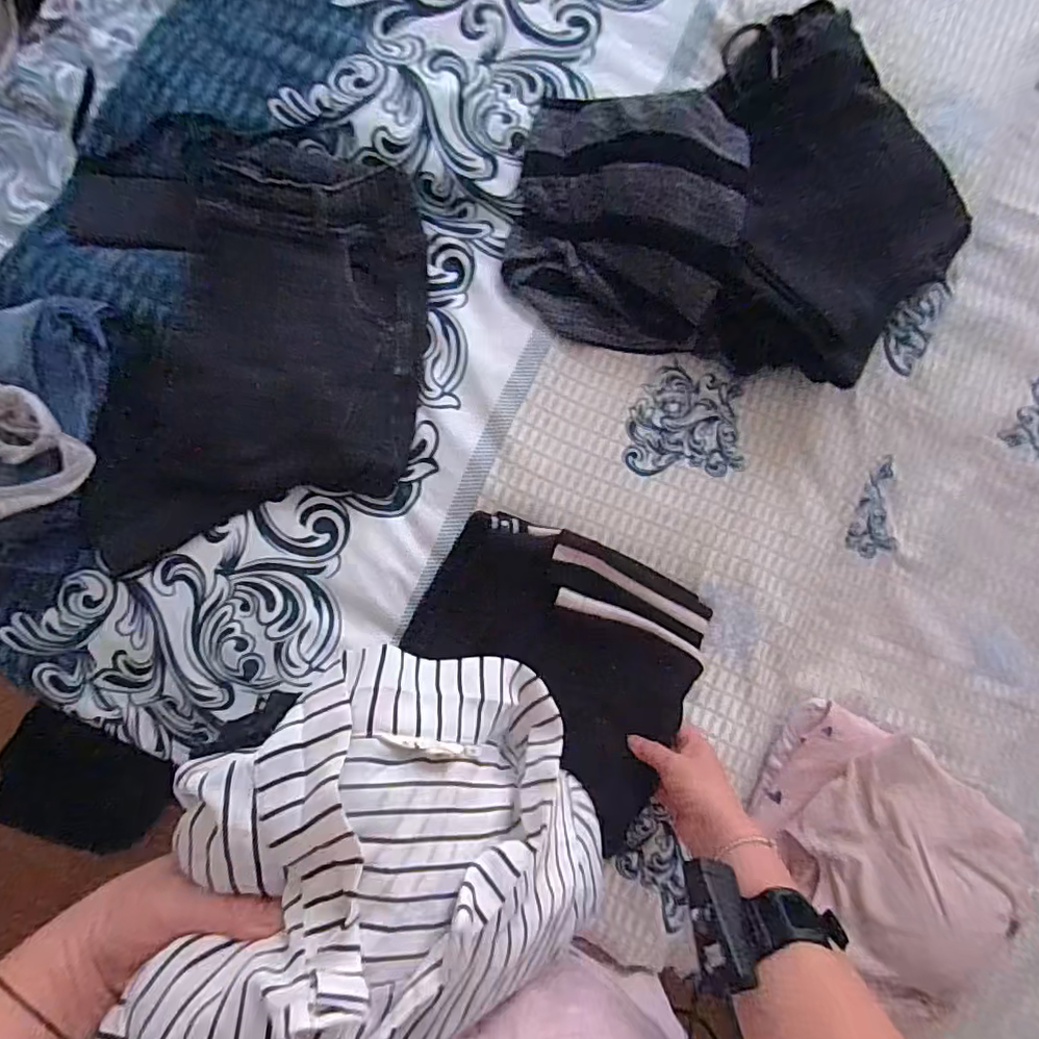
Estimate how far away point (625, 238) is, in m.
0.514
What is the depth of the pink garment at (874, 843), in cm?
55.7
